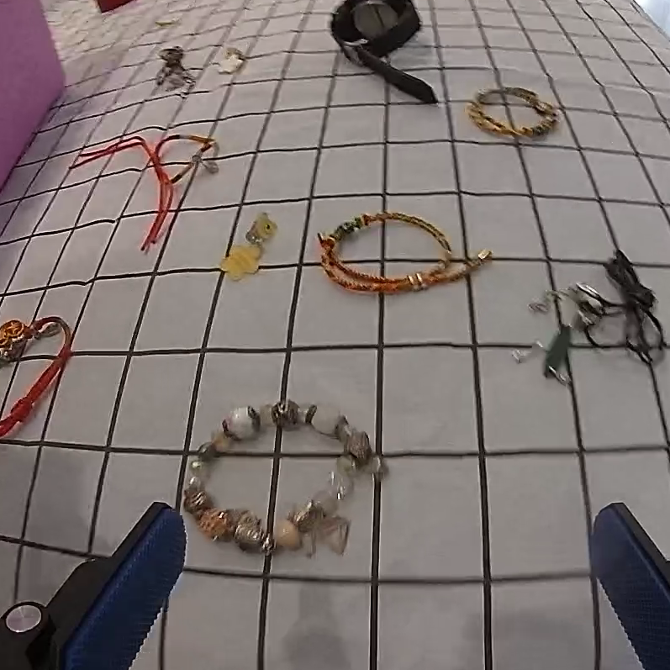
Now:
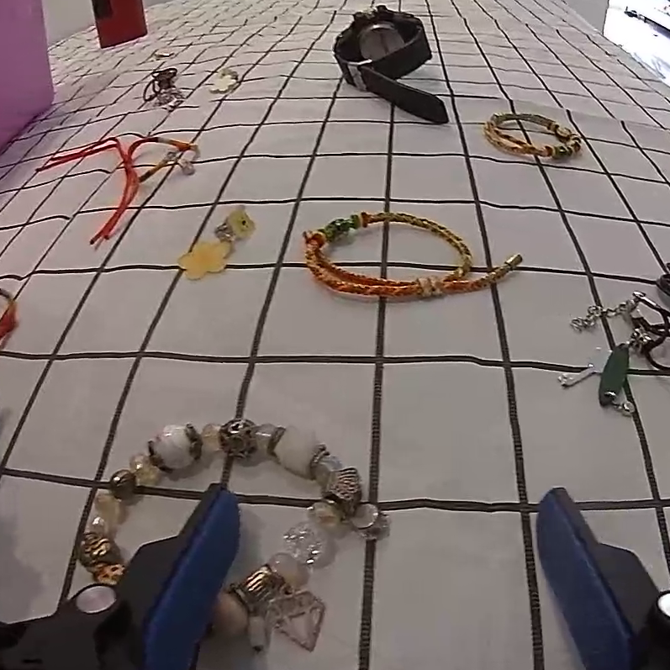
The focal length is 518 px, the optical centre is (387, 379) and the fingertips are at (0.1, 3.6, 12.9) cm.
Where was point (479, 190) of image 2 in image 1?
[462, 179]
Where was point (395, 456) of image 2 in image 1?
[393, 419]
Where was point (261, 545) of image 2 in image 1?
[306, 487]
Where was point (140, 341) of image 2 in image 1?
[201, 339]
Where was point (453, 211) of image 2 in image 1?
[439, 203]
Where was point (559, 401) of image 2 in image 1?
[512, 374]
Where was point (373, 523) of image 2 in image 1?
[379, 469]
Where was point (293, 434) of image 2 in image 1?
[322, 409]
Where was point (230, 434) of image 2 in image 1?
[279, 412]
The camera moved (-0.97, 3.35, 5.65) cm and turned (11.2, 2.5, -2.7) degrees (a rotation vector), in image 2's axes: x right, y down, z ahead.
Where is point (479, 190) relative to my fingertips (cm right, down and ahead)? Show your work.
Match in image 1: (462, 179)
Lens distortion: small
With the camera's turn undone = (462, 179) rotated by (-11.2, -2.5, 2.7) degrees = (442, 292)
Shift in y = 292 - 190 = 102 px
Pixels from centre = 292 - 379 = -87 px
Depth = (focal length × move down - pixels from centre × move ahead) / shift = (518 × 3.35 - (-87) × 5.65) / 102 = (1735.3 - (-491.55)) / 102 = 2226.85 / 102 = 21.8 cm
Right of the camera ≈ 4.1 cm
Down from the camera ≈ -8.5 cm
Offset = (right, down, depth) - fingertips = (4.1, -8.5, 21.8) - (0.1, 3.6, 12.9) = (4.0, -12.1, 8.9) cm
Is that point where the fingertips would close? no
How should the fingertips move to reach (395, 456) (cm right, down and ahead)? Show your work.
Match in image 1: (393, 419)
Lens distortion: small
With the camera's turn undone = (393, 419) rotated by (-11.2, -2.5, 2.7) degrees = (366, 524)
Shift in y = 524 - 456 = 68 px
Pixels from centre = 524 - 379 = 145 px
Depth = (focal length × move down - pixels from centre × move ahead) / shift = (518 × 3.35 - 145 × 5.65) / 68 = (1735.3 - 819.25) / 68 = 916.05 / 68 = 13.5 cm
Right of the camera = (x - centre x) × depth / focal length = (395 - 387) × 13.5 / 518 = 0.2 cm
Down from the camera = (y - centre y) × depth / focal length = (456 - 379) × 13.5 / 518 = 2.0 cm
Offset = (right, down, depth) - fingertips = (0.2, 2.0, 13.5) - (0.1, 3.6, 12.9) = (0.1, -1.6, 0.6) cm
Is that point where the fingertips would close? maybe
